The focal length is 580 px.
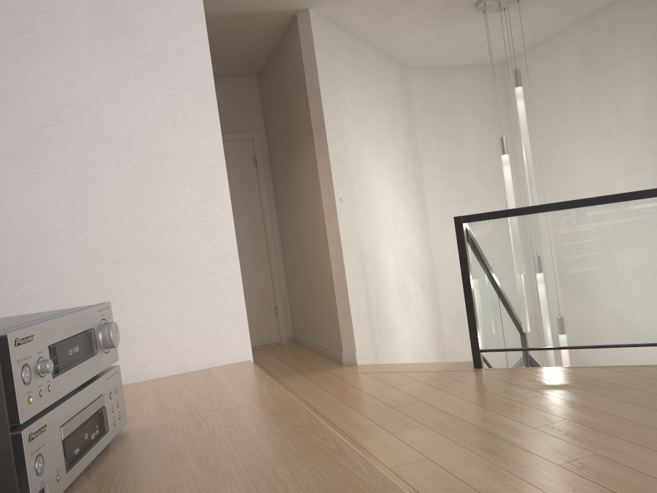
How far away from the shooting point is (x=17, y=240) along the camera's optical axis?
1.05 meters

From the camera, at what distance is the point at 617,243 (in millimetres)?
3419

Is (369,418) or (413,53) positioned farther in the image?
(413,53)

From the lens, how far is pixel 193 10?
116 centimetres

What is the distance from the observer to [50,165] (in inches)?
42.2

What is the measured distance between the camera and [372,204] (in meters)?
5.04

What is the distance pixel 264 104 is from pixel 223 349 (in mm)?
4914

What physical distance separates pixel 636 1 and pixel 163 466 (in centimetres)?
566

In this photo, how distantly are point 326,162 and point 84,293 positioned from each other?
3.43 metres

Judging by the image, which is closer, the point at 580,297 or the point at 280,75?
the point at 580,297

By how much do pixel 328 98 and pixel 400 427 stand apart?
2.62m

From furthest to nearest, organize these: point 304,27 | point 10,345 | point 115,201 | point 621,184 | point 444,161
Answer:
point 444,161 > point 621,184 > point 304,27 > point 115,201 > point 10,345

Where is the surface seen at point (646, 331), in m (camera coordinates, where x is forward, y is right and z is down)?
(3.39, 1.84, 0.49)

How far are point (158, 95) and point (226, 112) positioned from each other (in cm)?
480

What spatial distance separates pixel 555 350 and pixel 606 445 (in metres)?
4.49

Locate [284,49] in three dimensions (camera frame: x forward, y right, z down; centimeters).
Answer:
(486, -36, -164)

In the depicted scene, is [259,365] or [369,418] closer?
[369,418]

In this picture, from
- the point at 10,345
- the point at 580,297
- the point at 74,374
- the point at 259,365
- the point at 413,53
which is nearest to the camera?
the point at 10,345

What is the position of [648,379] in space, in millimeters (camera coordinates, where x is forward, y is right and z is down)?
(3098, 1696, 706)

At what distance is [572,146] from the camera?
591 cm

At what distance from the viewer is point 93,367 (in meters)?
0.70

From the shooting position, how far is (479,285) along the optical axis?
380 cm

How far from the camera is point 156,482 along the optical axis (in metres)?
0.59
